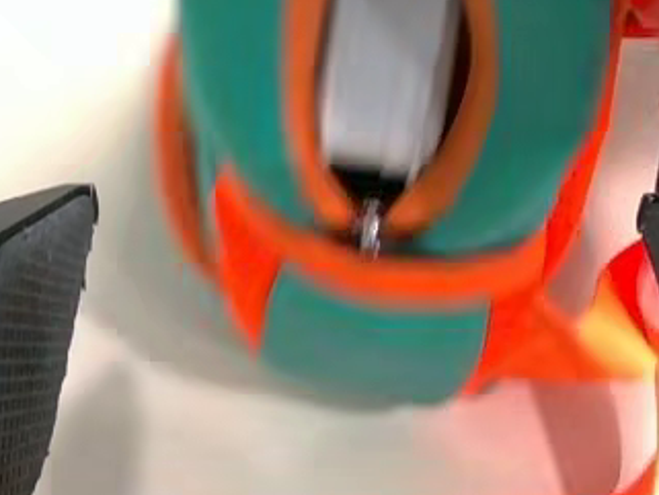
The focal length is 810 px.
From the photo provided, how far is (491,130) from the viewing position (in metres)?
0.10

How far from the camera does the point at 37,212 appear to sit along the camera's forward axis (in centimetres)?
8.6

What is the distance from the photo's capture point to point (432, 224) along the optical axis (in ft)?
0.38

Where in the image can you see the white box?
(391, 40)

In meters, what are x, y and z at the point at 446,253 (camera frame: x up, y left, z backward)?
(-0.001, -0.017, -0.119)

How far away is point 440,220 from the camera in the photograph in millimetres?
114

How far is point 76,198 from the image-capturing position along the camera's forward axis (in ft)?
0.32

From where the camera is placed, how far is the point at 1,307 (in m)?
0.07

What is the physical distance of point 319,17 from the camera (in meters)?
0.09

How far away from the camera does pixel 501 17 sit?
9.4 cm
